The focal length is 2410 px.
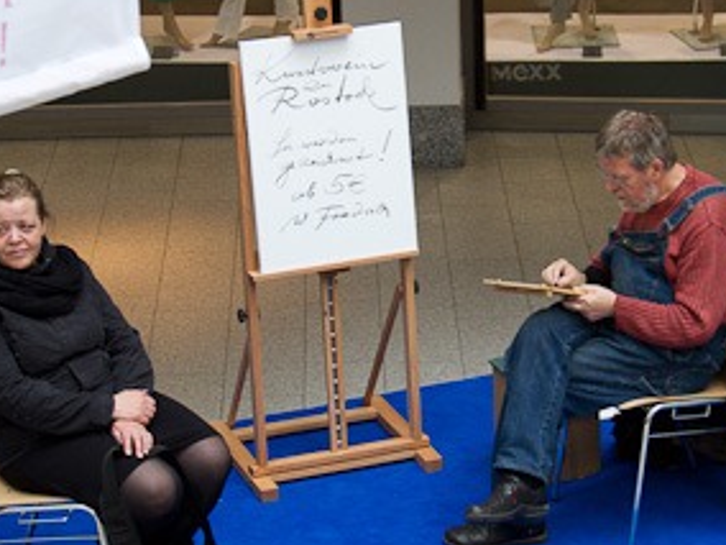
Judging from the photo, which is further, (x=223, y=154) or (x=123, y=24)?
(x=223, y=154)

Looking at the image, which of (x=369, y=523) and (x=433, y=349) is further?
(x=433, y=349)

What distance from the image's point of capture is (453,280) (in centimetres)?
868

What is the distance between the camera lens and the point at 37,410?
5.65 metres

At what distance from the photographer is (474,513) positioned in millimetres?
5952

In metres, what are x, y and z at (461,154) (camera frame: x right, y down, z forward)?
(0.41, -0.50, 10.13)

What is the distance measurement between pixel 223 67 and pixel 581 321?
201 inches

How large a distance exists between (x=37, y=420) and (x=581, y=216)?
4095 mm

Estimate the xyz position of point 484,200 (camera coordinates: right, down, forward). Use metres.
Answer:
(0.49, -0.29, 9.63)

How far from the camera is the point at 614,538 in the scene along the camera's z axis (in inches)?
240

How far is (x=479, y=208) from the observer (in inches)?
375

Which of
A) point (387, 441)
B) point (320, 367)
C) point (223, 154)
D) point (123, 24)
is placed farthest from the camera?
point (223, 154)

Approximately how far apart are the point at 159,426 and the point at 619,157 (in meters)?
1.29

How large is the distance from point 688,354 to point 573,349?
29cm

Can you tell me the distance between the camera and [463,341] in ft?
26.4

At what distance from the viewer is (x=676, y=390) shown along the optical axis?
5966mm

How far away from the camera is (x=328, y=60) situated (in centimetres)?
635

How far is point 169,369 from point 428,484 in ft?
5.63

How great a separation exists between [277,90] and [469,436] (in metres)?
1.17

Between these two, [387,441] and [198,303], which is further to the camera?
[198,303]

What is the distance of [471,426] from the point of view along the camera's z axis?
22.5 ft

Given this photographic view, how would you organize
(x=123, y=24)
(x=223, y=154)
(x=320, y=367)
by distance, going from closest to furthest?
1. (x=123, y=24)
2. (x=320, y=367)
3. (x=223, y=154)

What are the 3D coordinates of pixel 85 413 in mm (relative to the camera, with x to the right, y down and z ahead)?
(-652, 331, 5676)
